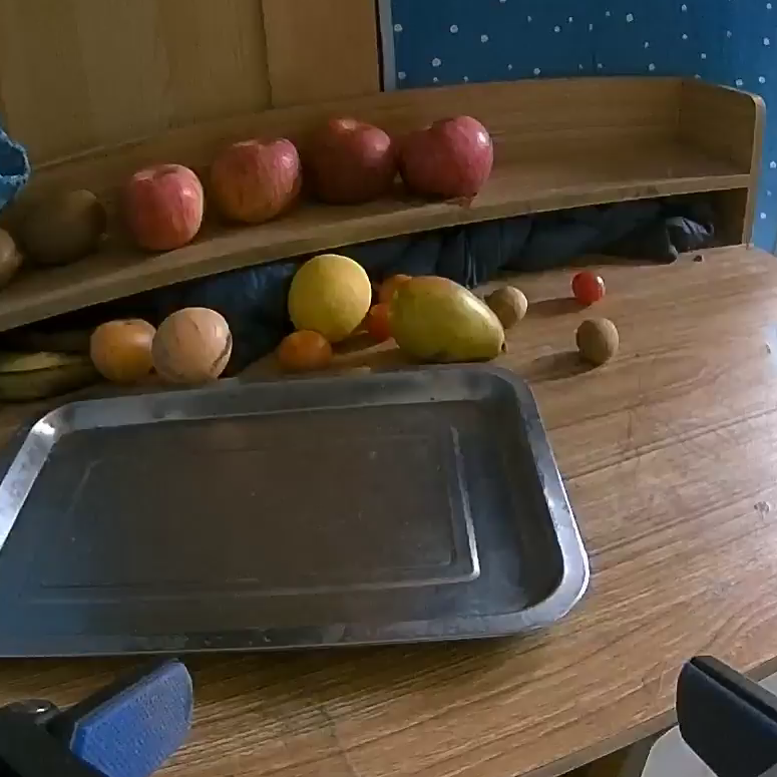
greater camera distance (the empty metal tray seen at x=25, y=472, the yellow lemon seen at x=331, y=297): the yellow lemon
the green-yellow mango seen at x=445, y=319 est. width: 7 centimetres
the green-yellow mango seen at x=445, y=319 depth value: 45 centimetres
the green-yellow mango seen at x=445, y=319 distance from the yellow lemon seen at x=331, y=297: 8 centimetres
